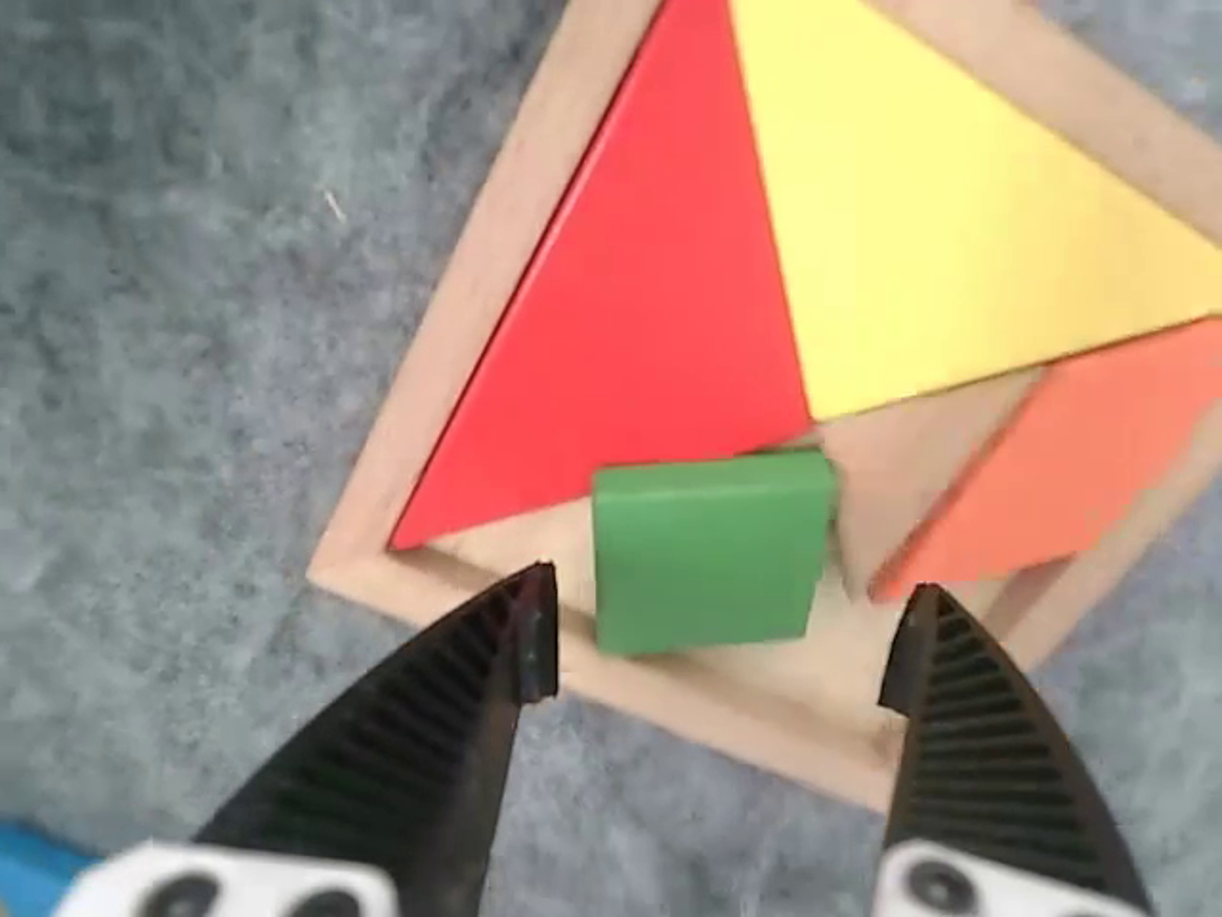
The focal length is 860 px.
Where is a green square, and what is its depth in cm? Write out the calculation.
Location: (711, 551)
Endpoints: (596, 564), (827, 539)
Size in the image = sqrt((827 - 596)**2 + (564 - 539)**2) = 232 px
Real size ~ 3.7 cm
Depth = focal length * real size / size in the image = 860 * 3.7 / 232 = 13.7 cm
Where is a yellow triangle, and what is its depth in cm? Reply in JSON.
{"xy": [936, 211], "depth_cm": 12.0}
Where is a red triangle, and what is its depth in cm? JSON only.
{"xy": [631, 363], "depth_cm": 12.8}
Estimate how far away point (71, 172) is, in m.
0.120
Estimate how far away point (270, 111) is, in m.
0.118
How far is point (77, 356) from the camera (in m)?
0.131
